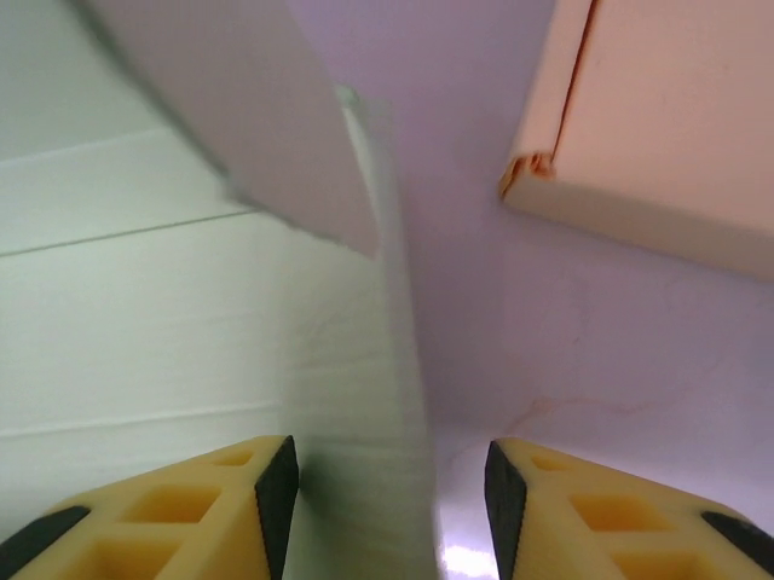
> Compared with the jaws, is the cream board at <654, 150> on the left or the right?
For the cream board at <654, 150>, it's right.
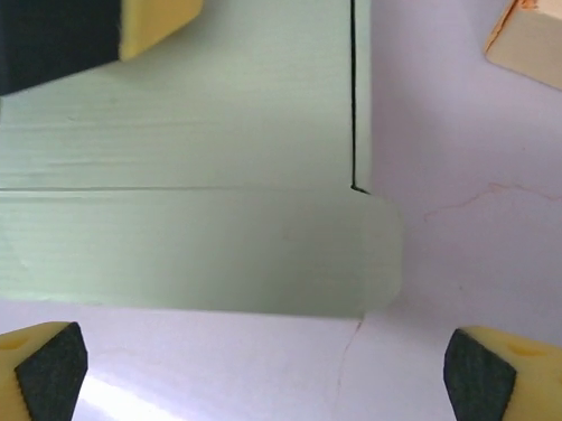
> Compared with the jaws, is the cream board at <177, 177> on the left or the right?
For the cream board at <177, 177>, it's left.
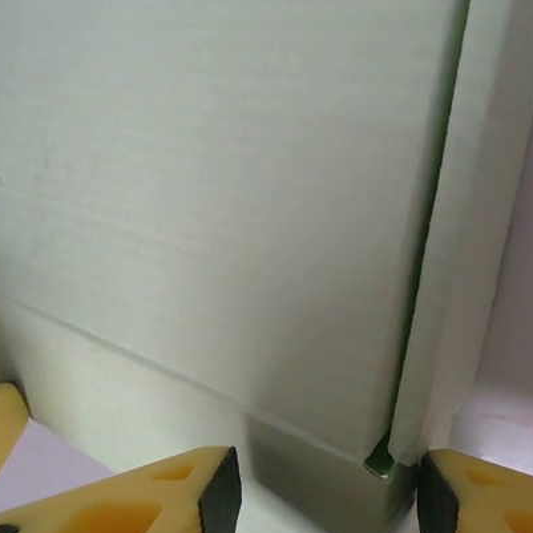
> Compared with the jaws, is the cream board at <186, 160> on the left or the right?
For the cream board at <186, 160>, it's left.
